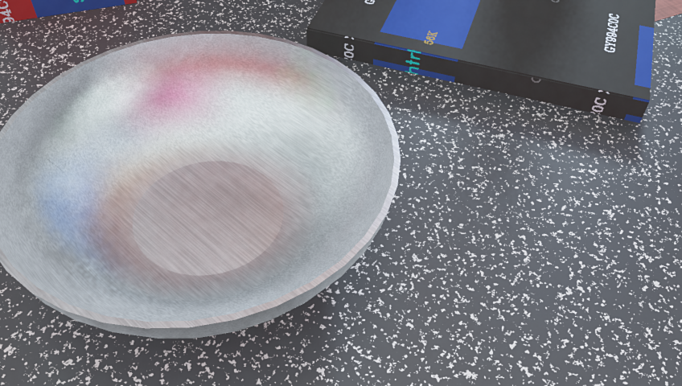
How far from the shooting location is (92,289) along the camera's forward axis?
1.037 ft

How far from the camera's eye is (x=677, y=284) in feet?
1.121

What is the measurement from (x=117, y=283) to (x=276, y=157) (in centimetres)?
11.4

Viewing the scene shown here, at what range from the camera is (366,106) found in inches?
14.30

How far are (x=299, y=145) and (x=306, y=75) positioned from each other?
41 mm

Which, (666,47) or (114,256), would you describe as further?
(666,47)

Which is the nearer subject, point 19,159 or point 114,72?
point 19,159

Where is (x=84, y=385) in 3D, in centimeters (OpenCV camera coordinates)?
(-11.3, 8.5, 30.1)

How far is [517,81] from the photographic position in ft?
1.409

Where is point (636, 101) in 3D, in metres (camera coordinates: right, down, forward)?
(0.178, -0.055, 0.412)

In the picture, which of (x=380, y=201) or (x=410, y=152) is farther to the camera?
(x=410, y=152)

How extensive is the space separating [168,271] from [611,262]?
0.224 meters

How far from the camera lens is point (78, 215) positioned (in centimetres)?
35.2

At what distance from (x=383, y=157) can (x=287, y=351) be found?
0.106m

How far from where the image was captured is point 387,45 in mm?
444

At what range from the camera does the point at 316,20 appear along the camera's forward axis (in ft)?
1.510

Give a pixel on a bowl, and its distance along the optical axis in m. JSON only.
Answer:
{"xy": [194, 182], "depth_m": 0.378}

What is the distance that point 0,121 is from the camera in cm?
41.5
